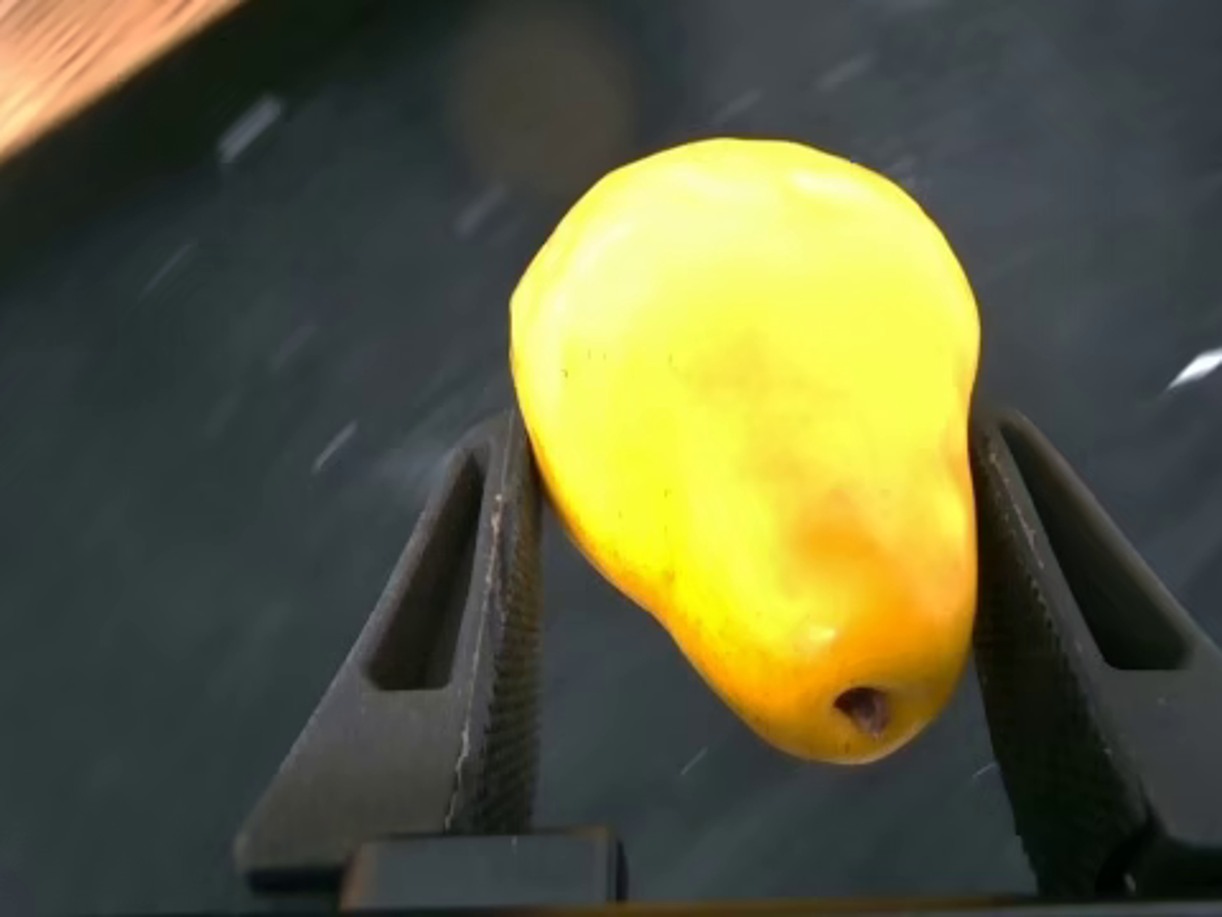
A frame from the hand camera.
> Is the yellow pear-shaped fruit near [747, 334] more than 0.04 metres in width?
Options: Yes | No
Yes
